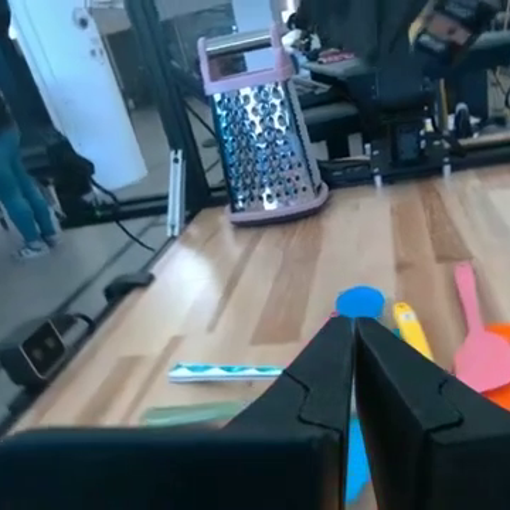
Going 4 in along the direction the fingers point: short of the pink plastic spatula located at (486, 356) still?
Yep

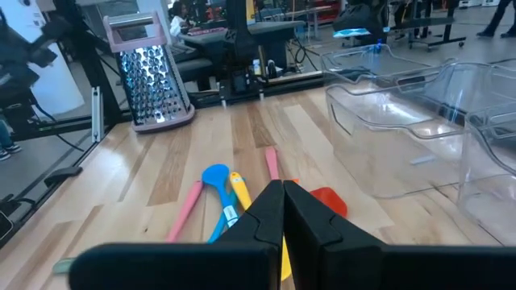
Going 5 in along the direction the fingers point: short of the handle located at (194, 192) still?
Yep

